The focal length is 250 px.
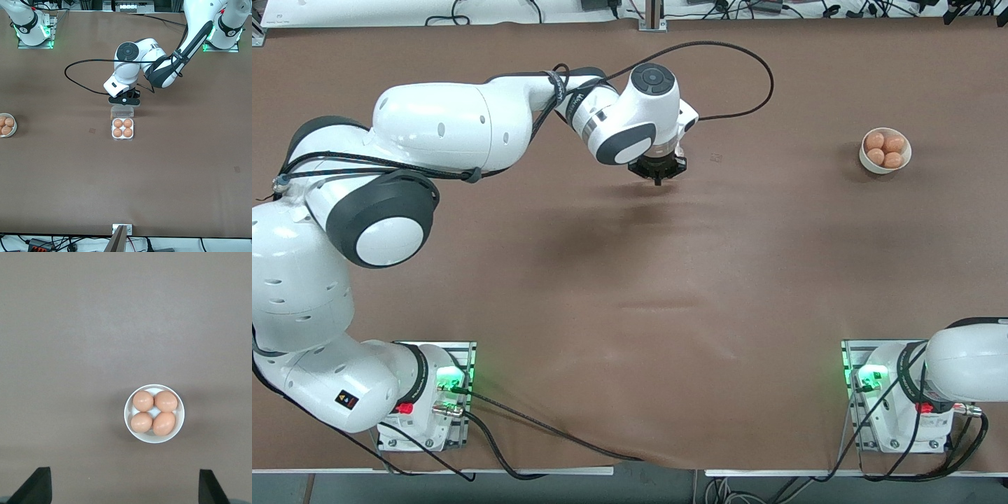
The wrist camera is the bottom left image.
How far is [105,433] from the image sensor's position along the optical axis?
0.556 metres

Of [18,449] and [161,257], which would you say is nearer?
[161,257]

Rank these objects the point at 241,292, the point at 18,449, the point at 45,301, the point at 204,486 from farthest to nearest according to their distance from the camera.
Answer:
the point at 18,449, the point at 45,301, the point at 241,292, the point at 204,486

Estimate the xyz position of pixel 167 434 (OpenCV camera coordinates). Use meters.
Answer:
(0.083, 0.115, 0.500)

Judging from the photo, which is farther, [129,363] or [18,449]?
[18,449]

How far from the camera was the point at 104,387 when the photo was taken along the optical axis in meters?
0.546

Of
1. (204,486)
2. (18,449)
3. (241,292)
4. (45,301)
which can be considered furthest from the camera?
(18,449)

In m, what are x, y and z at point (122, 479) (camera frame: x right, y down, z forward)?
(-0.008, 0.229, 0.562)

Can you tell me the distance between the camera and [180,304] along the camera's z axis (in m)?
0.516

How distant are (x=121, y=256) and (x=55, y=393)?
319 mm

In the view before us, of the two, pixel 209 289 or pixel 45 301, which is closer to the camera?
pixel 209 289

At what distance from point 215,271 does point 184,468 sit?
0.424 metres

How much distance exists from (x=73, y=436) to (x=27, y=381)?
0.517 feet

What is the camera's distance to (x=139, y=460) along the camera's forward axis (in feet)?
1.819

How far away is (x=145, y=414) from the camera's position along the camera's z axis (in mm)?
499

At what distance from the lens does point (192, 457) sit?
0.543 meters

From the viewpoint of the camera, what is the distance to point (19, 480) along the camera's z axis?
583 mm

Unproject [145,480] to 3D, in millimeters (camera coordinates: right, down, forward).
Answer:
(43, 232, 558)

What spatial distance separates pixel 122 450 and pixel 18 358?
0.303 m

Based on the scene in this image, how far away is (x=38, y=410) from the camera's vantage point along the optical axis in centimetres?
56.4

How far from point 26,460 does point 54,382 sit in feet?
0.622

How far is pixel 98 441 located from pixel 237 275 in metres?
0.457

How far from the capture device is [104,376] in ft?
1.786
